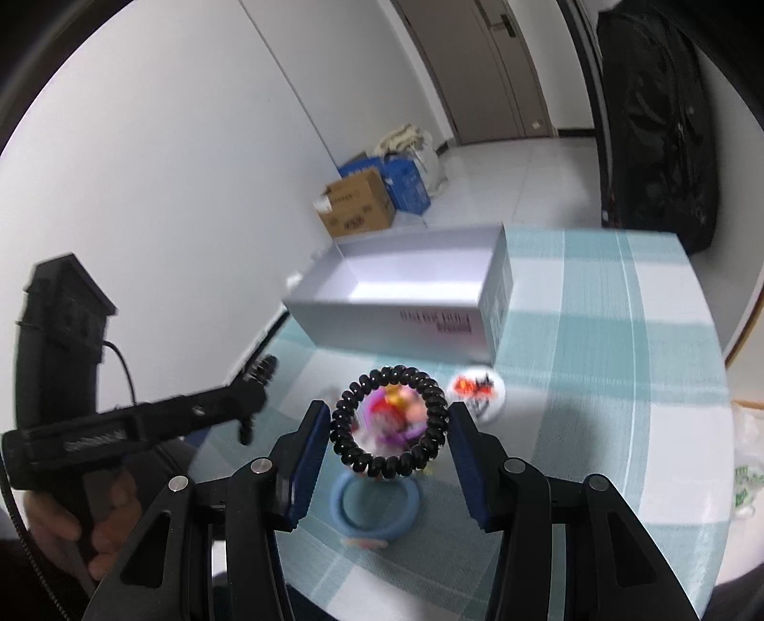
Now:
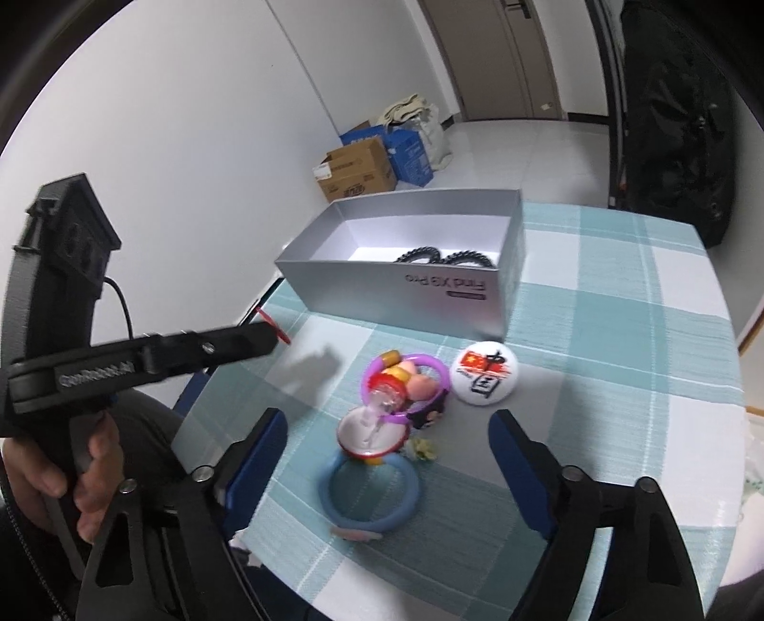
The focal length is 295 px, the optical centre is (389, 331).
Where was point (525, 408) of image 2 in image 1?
[512, 426]
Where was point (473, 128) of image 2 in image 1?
[467, 152]
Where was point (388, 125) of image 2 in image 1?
[384, 156]
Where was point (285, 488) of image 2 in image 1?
hidden
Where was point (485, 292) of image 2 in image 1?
[470, 324]
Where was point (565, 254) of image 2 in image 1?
[550, 279]
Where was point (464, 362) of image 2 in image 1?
[457, 387]
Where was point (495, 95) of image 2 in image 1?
[487, 117]
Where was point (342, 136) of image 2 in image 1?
[340, 169]
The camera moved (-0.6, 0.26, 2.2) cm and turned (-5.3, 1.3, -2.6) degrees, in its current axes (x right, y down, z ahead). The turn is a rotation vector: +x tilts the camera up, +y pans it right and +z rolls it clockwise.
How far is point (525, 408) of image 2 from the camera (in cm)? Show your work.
Match in image 1: (512, 426)
Lens distortion: too large to triangulate
Estimated depth: about 14.9 cm
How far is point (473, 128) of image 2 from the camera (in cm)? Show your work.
Match in image 1: (467, 152)
Lens distortion: too large to triangulate
Estimated depth: about 176.6 cm
